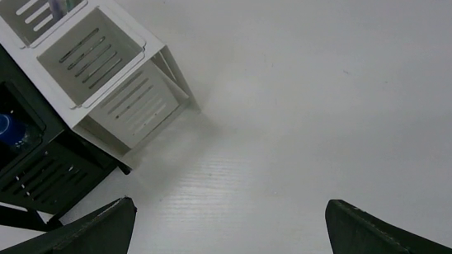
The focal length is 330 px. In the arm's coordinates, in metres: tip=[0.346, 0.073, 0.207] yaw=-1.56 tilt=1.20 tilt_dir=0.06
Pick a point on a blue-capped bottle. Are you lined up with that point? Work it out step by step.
Blue-capped bottle: at (4, 128)
Where the gripper would land, going straight down: (257, 246)
Gap right in the image ≈ -0.202 m
Gap up in the image ≈ 0.087 m
Image right, in the arm's axes = (cos(yaw), sin(yaw)) = (cos(-1.56), sin(-1.56)) = (0.011, -1.000)
Image up, in the arm's axes = (-sin(yaw), cos(yaw)) = (1.000, 0.011)
Move = gap right · image right + gap up · image up = -0.202 · (0.011, -1.000) + 0.087 · (1.000, 0.011) = (0.085, 0.203) m
Goal = tip + move = (0.346, 0.073) + (0.085, 0.203) = (0.431, 0.276) m
Length of the move = √(0.085² + 0.203²) = 0.220 m
Lined up (within 0.02 m)? 0.220 ≥ 0.02, so no
